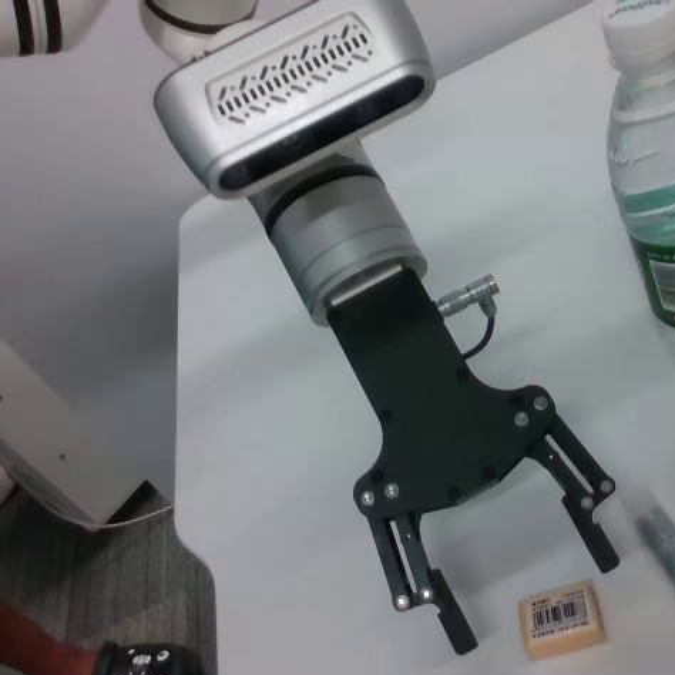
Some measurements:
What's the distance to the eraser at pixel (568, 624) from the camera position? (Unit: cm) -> 34.4 cm.
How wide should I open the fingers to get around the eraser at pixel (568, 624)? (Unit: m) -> 0.033 m.
